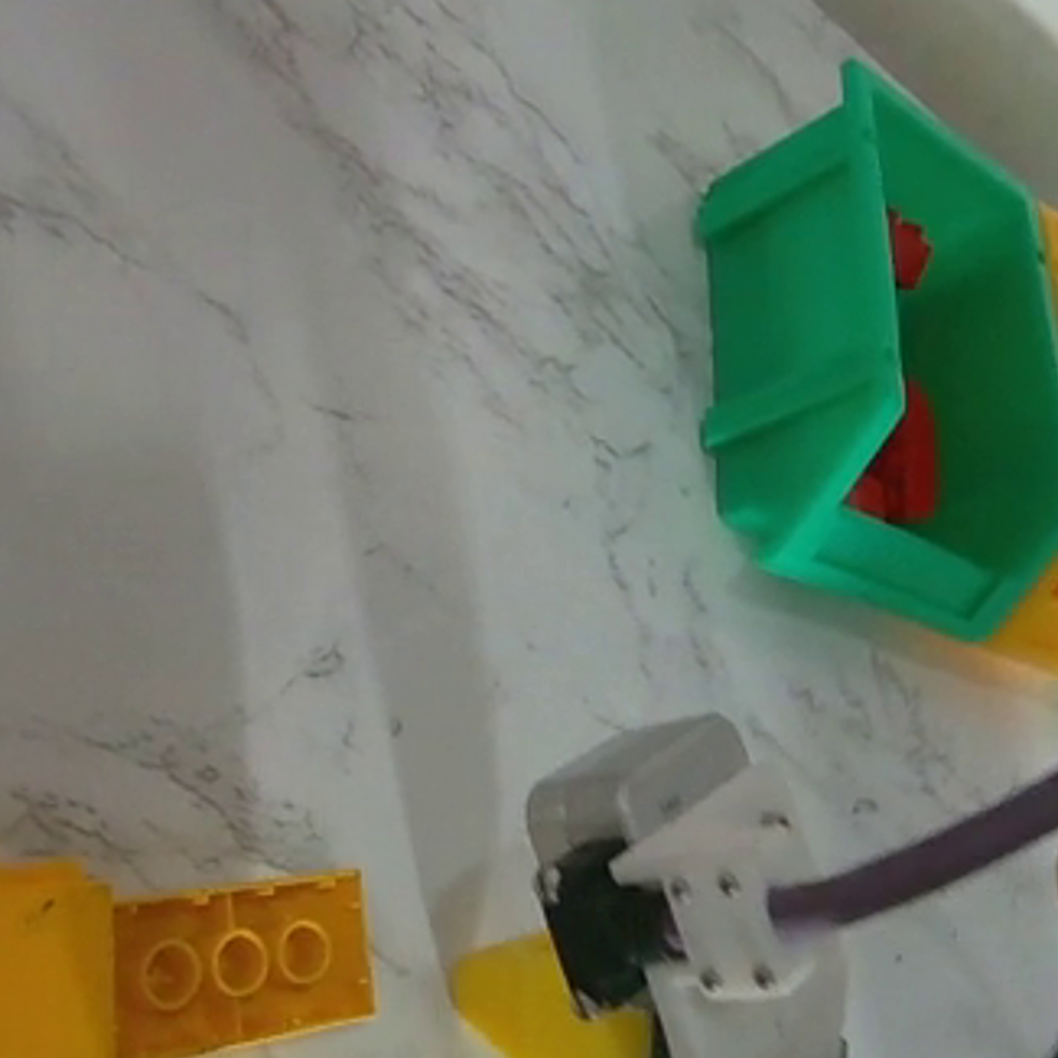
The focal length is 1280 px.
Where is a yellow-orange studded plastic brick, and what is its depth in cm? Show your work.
Location: (222, 965)
Edge pixels: (228, 887), (248, 1042)
Size in pixels = √((248 − 228)² + (1042 − 887)²) = 156 px
Real size ≈ 3.2 cm
Depth = focal length × real size ÷ size in pixels = 1280 × 3.2 ÷ 156 = 26.3 cm
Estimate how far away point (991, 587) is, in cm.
45.6
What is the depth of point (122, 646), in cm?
29.8
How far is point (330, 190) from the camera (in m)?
0.39
